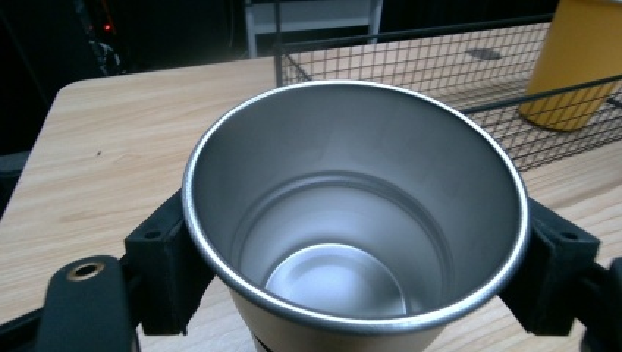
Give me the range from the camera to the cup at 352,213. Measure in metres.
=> 0.118
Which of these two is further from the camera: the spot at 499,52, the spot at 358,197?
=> spot at 499,52
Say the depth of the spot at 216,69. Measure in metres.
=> 0.403
